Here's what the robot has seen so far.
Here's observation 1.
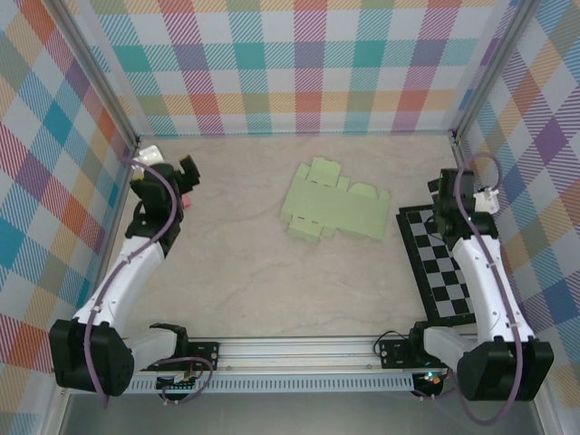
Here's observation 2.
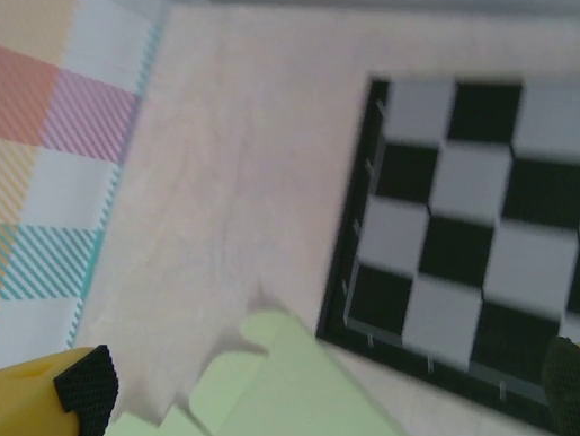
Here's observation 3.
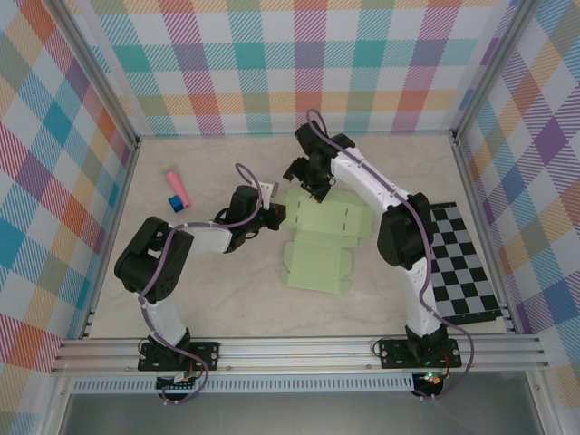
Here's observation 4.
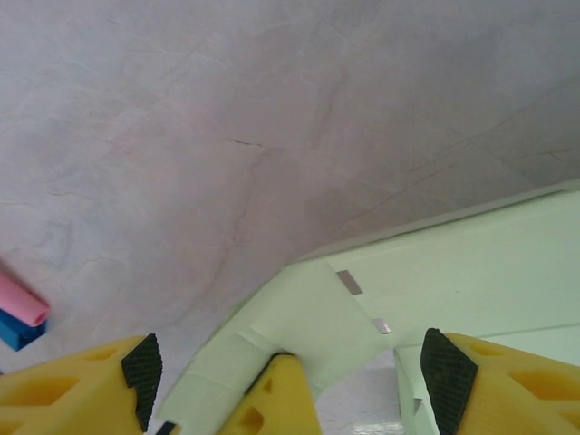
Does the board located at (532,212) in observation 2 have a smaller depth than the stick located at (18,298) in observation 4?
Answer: Yes
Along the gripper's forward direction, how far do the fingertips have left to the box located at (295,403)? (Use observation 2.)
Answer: 17.1 cm
